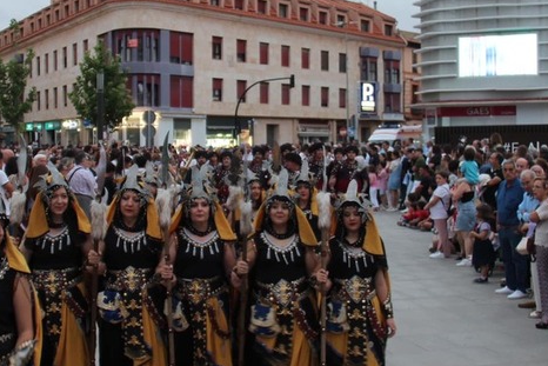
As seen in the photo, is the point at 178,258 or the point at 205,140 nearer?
the point at 178,258

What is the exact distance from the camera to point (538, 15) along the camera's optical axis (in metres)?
28.9

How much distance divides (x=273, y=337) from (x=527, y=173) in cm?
587

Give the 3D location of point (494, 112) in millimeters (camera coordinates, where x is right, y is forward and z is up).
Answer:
(7959, 30808, 2566)

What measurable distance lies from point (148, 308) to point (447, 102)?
2575cm

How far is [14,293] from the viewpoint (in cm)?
461

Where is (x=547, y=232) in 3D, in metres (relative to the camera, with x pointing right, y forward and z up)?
(3.20, 10.06, -0.58)

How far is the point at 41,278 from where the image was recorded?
644 cm

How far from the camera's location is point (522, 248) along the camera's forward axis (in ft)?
34.7

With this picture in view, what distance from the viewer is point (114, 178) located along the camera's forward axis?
14297 millimetres

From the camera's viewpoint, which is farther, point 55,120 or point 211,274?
point 55,120

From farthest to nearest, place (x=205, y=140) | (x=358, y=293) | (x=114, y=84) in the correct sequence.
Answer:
(x=205, y=140)
(x=114, y=84)
(x=358, y=293)

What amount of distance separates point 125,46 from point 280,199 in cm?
4412

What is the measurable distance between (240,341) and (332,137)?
5583 centimetres

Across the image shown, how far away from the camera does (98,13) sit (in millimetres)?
50815

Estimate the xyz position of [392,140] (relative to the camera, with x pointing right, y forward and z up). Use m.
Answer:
(6.10, 43.77, 2.21)

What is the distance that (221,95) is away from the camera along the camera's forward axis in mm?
53133

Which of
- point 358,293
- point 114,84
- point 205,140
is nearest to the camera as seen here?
point 358,293

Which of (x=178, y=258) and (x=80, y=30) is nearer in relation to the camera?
(x=178, y=258)

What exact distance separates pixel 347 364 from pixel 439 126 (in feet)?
83.3

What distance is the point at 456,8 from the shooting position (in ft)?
95.8

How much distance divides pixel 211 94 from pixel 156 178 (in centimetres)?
4462

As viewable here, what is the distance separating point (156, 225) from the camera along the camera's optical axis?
21.8ft
